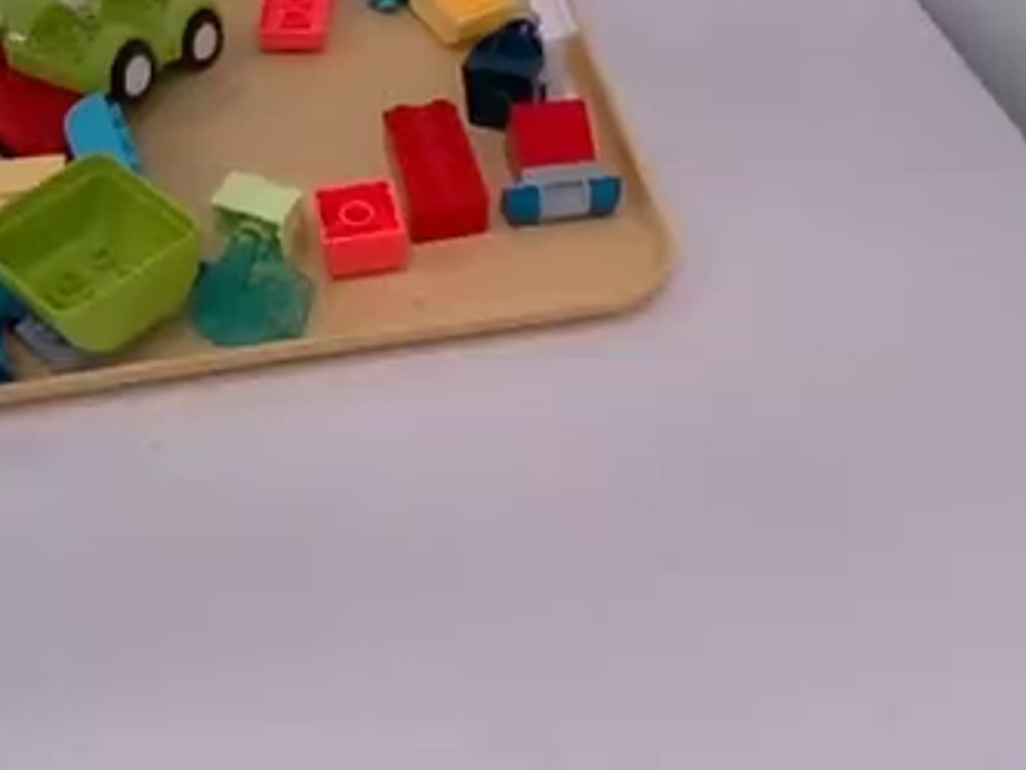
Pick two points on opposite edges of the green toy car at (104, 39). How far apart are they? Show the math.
Actual span ≈ 9.6 cm
Edges: (4, 51), (219, 26)
Apparent span = sqrt((219 - 4)^2 + (51 - 26)^2) = 216 px
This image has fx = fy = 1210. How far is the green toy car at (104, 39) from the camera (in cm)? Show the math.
Depth = focal length * actual span / apparent span = 1210 * 9.6 / 216 = 53.8 cm
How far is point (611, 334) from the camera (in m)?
0.472
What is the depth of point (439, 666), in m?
0.387
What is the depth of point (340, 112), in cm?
54.6
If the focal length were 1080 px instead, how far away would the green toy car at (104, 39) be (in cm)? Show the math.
Depth = focal length * actual span / apparent span = 1080 * 9.6 / 216 = 48.0 cm
